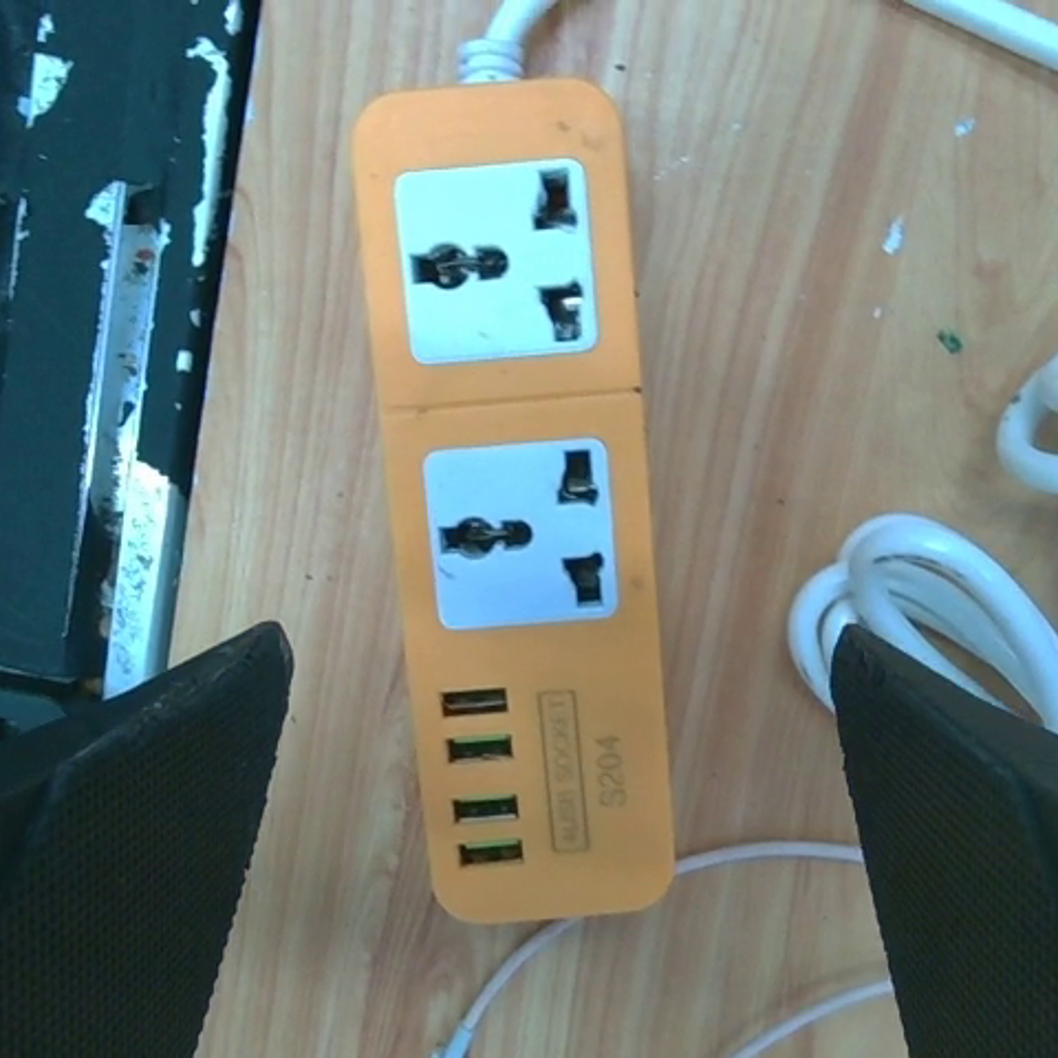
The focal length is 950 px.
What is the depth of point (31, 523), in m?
0.208
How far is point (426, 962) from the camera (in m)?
0.225
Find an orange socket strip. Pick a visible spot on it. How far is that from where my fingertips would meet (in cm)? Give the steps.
Where the fingertips would meet: pixel (557, 648), depth ≈ 14.9 cm
Orange socket strip: pixel (490, 159), depth ≈ 16.6 cm
Forward = object depth − fingertip depth = 16.6 − 14.9 = 1.7 cm
Right of the fingertips ≈ -1.2 cm
Down from the fingertips ≈ -8.4 cm
Distance = √(forward² + right² + down²) = √(1.7² + (-1.2)² + (-8.4)²) = 8.7 cm
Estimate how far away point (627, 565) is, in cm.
17.8
